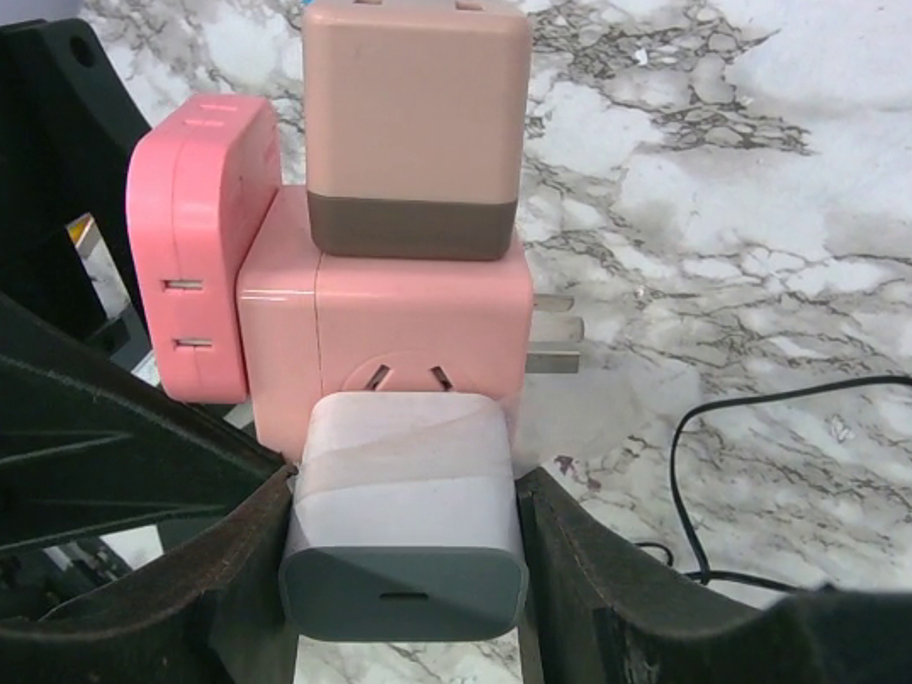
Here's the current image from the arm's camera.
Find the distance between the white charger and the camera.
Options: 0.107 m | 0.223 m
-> 0.107 m
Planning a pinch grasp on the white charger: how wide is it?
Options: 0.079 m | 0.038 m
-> 0.038 m
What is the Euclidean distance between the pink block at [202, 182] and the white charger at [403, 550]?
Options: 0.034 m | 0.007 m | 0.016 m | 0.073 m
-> 0.073 m
